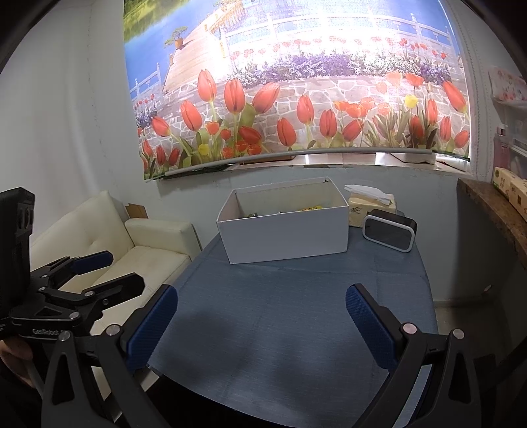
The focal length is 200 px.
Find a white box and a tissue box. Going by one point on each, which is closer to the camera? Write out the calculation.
White box: pixel (291, 233), depth ≈ 42.9 cm
Tissue box: pixel (361, 205), depth ≈ 47.9 cm
Compare the depths: 42.9 < 47.9
Closer to the camera: white box
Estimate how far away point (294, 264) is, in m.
0.448
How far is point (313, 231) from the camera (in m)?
0.422
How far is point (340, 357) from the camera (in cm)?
24.1
